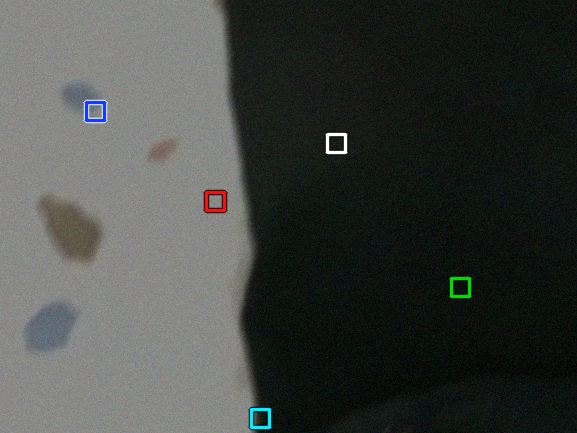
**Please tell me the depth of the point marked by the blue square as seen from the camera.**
Around 0.214 metres.

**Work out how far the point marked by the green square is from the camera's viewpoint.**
It's about 0.231 metres away.

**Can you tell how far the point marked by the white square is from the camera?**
Somewhere near 0.221 metres.

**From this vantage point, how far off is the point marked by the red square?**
The camera is 0.223 metres from the point marked by the red square.

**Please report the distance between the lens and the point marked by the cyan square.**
0.239 metres.

